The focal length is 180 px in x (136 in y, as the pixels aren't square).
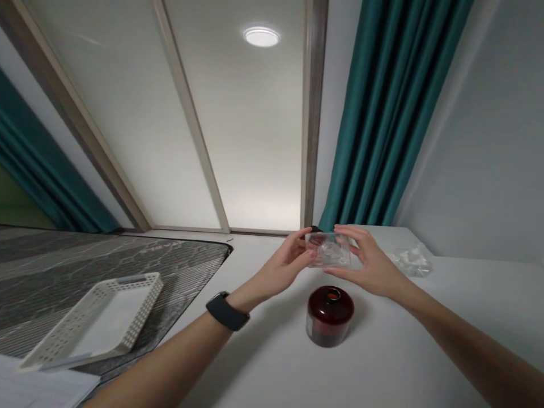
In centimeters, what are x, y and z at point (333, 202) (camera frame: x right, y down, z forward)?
(42.8, -1.6, 117.2)

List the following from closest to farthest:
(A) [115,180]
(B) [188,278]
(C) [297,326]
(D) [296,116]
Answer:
(C) [297,326] < (B) [188,278] < (D) [296,116] < (A) [115,180]

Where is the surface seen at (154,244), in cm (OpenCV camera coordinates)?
(-59.0, 27.7, 101.4)

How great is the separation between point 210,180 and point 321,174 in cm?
97.8

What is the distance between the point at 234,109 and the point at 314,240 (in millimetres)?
1319

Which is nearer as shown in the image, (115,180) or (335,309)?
(335,309)

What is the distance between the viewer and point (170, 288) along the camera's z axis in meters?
0.70

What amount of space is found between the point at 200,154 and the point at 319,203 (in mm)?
1044

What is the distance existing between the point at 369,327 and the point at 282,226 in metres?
1.49

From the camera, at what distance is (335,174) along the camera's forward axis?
41.65 inches

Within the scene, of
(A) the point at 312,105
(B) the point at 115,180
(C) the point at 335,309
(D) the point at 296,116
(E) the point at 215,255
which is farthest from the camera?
(B) the point at 115,180

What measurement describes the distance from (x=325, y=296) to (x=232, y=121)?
1.41 meters

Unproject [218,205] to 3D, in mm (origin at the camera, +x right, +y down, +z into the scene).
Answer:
(-499, 15, 1814)

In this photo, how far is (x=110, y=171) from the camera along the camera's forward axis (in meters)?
1.72

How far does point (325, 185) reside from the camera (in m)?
1.16

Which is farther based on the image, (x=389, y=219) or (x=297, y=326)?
(x=389, y=219)

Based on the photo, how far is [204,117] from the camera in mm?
1298

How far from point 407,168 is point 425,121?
12.09 inches

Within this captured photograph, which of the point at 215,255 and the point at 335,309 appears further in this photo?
the point at 215,255

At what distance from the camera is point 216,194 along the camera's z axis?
68.21 inches

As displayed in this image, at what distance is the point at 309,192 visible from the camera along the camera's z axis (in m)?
1.29

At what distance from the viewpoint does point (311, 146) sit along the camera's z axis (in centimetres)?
110.5

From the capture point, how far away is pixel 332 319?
0.26m
